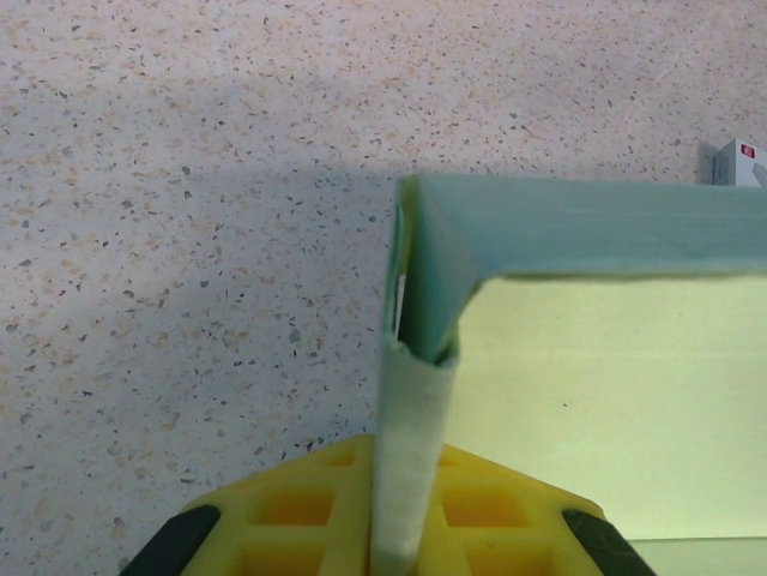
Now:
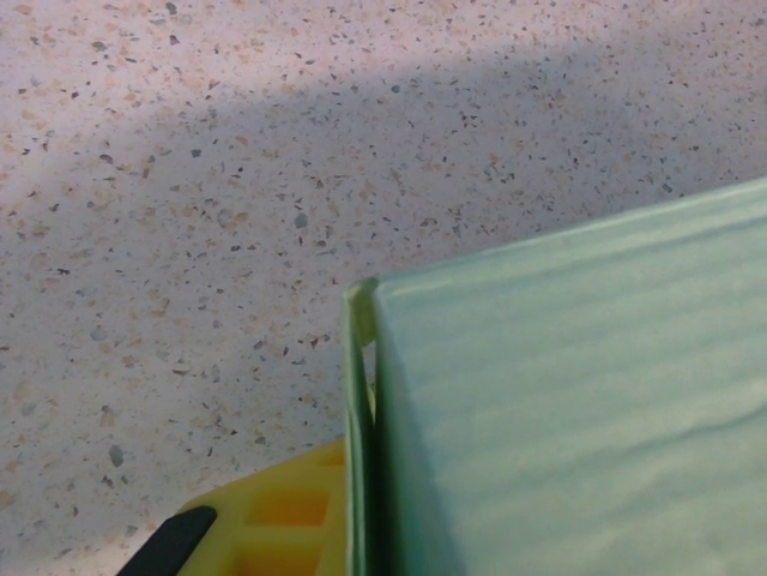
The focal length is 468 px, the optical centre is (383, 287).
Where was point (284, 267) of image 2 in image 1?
[281, 377]
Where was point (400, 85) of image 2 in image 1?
[376, 216]
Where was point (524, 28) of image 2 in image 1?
[478, 161]
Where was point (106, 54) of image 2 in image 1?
[132, 210]
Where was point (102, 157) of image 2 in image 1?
[125, 293]
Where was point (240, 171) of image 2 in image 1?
[241, 296]
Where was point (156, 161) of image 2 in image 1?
[170, 293]
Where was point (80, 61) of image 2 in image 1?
[111, 217]
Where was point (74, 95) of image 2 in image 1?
[105, 244]
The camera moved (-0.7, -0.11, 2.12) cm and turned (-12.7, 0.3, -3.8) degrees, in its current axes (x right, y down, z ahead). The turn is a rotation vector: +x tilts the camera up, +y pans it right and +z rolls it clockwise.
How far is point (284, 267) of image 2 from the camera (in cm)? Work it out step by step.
Match in image 1: (281, 377)
Lens distortion: small
Without the rotation = (281, 377) rotated by (12.7, -0.3, 3.8) degrees = (278, 265)
Shift in x = 278 − 284 = -6 px, too small to triangulate
Estimated depth ≈ 14.8 cm
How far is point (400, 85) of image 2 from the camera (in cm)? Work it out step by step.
Match in image 1: (376, 216)
Lens distortion: small
Without the rotation = (376, 216) rotated by (12.7, -0.3, 3.8) degrees = (382, 104)
Shift in y = 104 − 85 = 19 px
Pixels from centre = 104 − 287 = -183 px
Depth = (focal length × move down − pixels from centre × move ahead) ÷ shift = (468 × (-0.11) − (-183) × 2.12) ÷ 19 = (-51.48 − (-387.96)) ÷ 19 = 336.48 ÷ 19 = 17.7 cm
